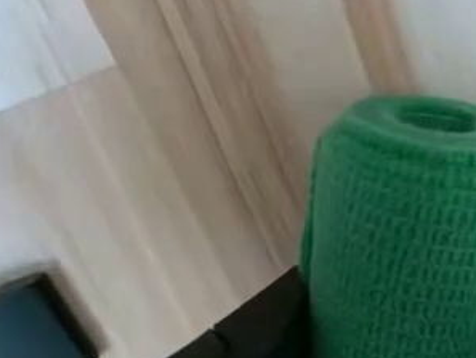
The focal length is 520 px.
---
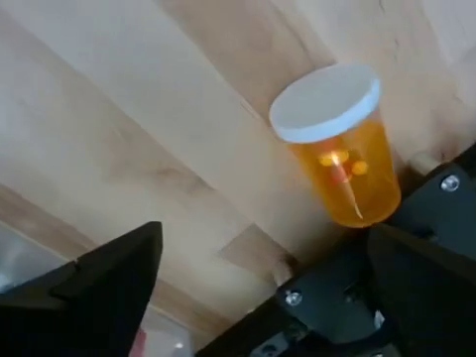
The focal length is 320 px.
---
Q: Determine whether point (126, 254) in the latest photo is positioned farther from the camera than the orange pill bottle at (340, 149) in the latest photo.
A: No.
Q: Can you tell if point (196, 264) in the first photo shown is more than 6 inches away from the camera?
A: No.
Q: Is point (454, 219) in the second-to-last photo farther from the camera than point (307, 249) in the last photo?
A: No.
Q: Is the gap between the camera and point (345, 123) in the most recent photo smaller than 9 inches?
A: Yes.
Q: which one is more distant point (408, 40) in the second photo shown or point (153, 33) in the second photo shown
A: Point (408, 40) in the second photo shown.
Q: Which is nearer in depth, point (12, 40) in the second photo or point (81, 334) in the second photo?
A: Point (81, 334) in the second photo.
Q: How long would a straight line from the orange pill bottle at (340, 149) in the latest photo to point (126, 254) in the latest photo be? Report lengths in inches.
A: 3.5 inches.
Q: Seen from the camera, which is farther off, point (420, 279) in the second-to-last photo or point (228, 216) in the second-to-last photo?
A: Point (228, 216) in the second-to-last photo.
